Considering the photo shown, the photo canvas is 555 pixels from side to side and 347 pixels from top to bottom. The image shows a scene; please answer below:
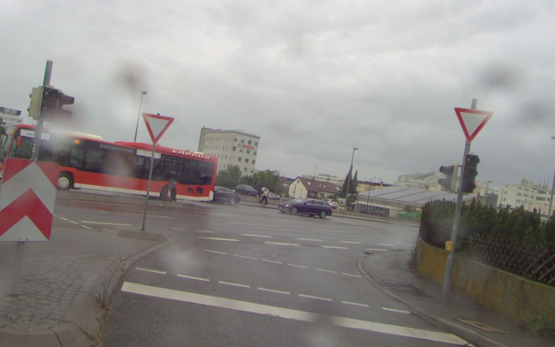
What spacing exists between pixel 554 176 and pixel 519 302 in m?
26.4

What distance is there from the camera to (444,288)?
10895 millimetres

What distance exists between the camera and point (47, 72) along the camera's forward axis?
8157 mm

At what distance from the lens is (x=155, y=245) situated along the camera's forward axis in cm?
1001

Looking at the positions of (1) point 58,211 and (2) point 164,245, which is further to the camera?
(2) point 164,245

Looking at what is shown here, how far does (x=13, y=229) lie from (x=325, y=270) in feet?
23.5

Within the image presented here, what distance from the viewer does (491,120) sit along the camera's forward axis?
392 inches

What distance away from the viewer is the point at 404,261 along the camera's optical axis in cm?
1658

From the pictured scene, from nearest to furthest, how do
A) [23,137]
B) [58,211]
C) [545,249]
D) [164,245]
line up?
[58,211] < [545,249] < [164,245] < [23,137]

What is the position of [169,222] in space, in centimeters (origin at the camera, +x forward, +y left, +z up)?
(1644, 404, -175)

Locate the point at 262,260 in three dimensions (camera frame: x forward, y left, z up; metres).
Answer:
(10.71, 0.38, -2.04)

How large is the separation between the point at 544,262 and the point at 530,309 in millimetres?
965

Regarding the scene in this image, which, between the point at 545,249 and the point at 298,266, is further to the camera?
the point at 298,266

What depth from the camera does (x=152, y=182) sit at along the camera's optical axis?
25.7m

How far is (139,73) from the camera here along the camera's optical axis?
35.8 ft

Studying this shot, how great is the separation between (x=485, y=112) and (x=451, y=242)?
3431mm

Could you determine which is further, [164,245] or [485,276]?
[164,245]

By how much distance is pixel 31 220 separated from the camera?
4122 millimetres

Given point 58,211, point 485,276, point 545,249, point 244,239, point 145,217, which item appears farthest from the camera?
point 145,217

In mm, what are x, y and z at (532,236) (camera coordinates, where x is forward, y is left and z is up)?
(8458, -4789, -1139)

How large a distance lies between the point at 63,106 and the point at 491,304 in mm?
9189

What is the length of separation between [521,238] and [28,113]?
9.72 m

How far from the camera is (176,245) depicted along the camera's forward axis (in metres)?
10.8
